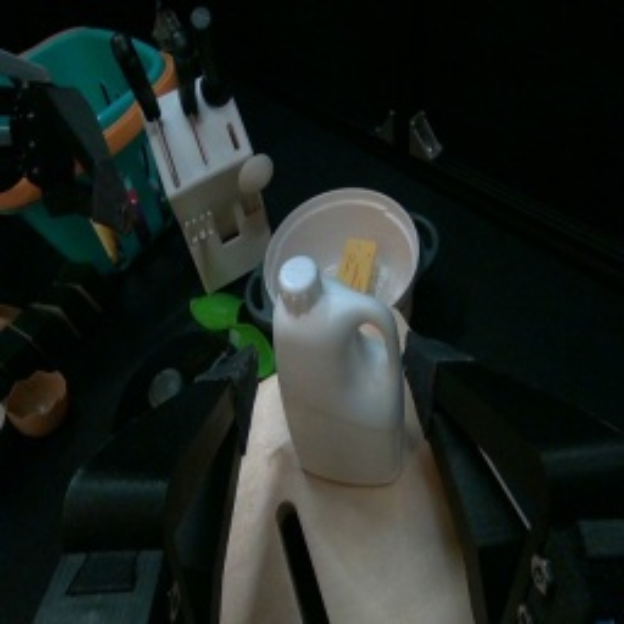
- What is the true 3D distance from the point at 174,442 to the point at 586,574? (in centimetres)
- 8.1 centimetres.
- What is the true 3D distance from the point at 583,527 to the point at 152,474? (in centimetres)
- 8.3 centimetres.
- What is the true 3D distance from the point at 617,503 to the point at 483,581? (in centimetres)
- 4.1 centimetres.
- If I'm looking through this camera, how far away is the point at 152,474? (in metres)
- 0.075 metres.
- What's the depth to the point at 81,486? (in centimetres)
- 7.2 centimetres.
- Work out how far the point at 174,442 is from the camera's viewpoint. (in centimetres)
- 8.4 centimetres.
